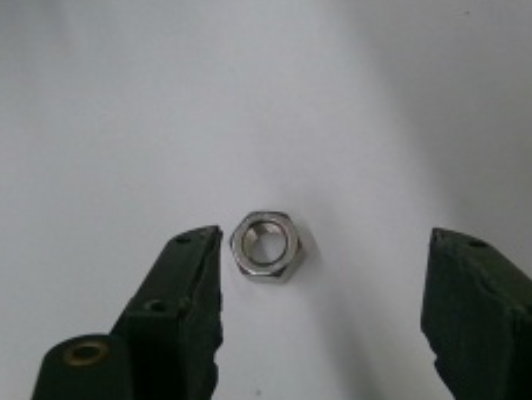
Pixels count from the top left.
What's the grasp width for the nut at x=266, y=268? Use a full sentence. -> From the image, the width of the nut at x=266, y=268 is estimated at 0.9in.
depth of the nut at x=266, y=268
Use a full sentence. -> Seen from the camera, the nut at x=266, y=268 lies at a depth of 6.1in.
